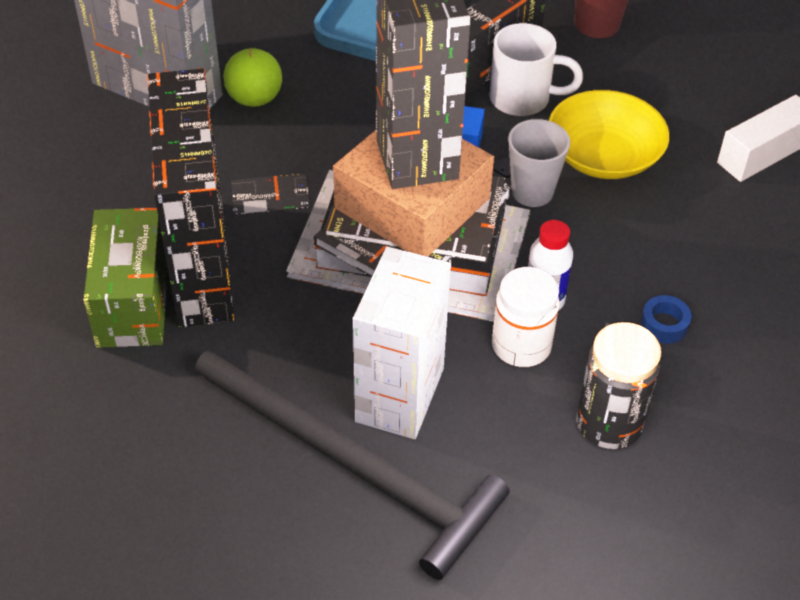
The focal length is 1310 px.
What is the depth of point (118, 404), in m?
1.302
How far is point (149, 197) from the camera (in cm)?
148.5
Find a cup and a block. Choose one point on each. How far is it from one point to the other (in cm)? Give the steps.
Cup: at (533, 173), depth ≈ 143.4 cm
Block: at (762, 140), depth ≈ 148.6 cm
Gap across the image ≈ 26.9 cm
Depth gap = 148.6 - 143.4 = 5.2 cm
Distance = sqrt(gap across the image^2 + depth gap^2) = sqrt(26.9^2 + 5.2^2) = 27.4 cm
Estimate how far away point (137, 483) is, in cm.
124.4
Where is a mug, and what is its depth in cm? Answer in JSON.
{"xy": [527, 79], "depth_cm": 153.7}
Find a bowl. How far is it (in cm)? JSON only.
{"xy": [611, 133], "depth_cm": 155.7}
